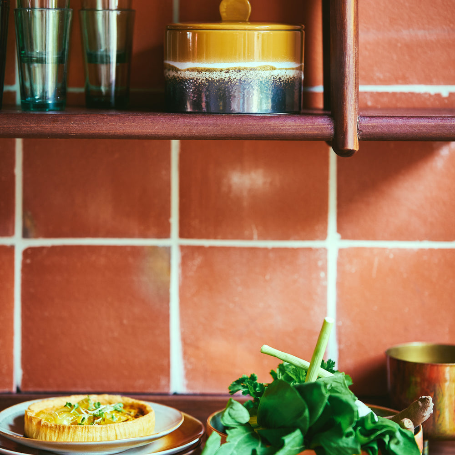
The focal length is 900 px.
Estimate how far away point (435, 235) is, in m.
0.984
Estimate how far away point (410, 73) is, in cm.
96.4
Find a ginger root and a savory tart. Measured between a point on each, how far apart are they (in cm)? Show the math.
Ginger root: at (414, 413), depth: about 79.2 cm
Savory tart: at (88, 418), depth: about 86.3 cm
Difference in the image plane: about 30.0 cm
Depth difference = 86.3 - 79.2 = 7.1 cm
Distance = sqrt(difference in the image plane^2 + depth difference^2) = sqrt(30.0^2 + 7.1^2) = 30.8 cm
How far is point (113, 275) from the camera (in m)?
0.999
